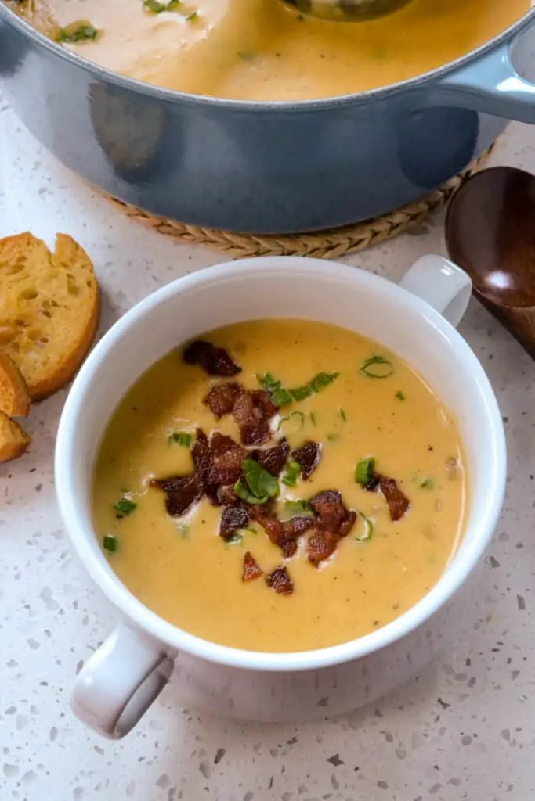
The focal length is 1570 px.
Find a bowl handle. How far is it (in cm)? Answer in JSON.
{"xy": [121, 682], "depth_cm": 44.2}
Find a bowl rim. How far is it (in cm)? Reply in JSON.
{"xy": [237, 654], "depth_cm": 44.4}
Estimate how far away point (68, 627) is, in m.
0.528
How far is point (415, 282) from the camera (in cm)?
51.5
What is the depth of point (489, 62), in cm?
49.7
